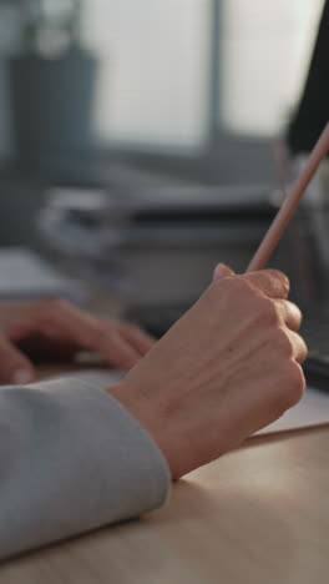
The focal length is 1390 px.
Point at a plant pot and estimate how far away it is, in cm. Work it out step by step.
Position in the image: (51, 105)
Edges: (41, 166), (61, 55)
Size in pixels = sqrt((61 - 41)**2 + (166 - 55)**2) = 113 px
True size ~ 18.0 cm
Distance = focal length * true size / size in pixels = 1390 * 18.0 / 113 = 221.4 cm
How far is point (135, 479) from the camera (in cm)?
54.8
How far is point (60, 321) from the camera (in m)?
0.81
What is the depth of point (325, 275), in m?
0.99
